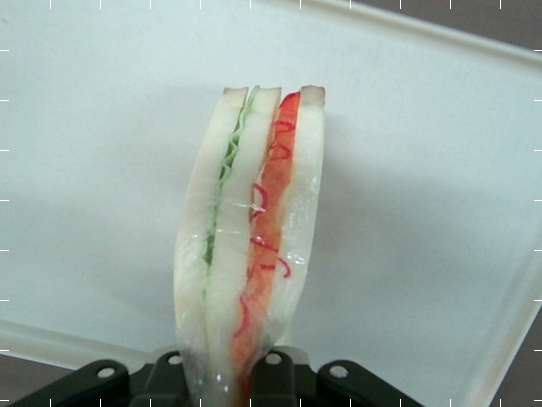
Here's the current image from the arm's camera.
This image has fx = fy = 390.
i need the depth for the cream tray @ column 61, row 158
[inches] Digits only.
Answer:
9.3
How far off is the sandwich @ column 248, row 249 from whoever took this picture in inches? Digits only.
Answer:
5.0
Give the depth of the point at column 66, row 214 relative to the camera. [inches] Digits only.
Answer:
9.7
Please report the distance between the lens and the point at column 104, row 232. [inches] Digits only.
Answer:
9.8
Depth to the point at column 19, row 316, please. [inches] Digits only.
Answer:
10.6
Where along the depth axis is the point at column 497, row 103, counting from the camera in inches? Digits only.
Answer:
8.7
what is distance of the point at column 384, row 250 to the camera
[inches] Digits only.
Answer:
9.8
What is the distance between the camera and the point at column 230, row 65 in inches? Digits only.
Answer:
8.6
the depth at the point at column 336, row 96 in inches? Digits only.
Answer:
8.7
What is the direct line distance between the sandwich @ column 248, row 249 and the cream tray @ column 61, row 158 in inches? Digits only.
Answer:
6.6
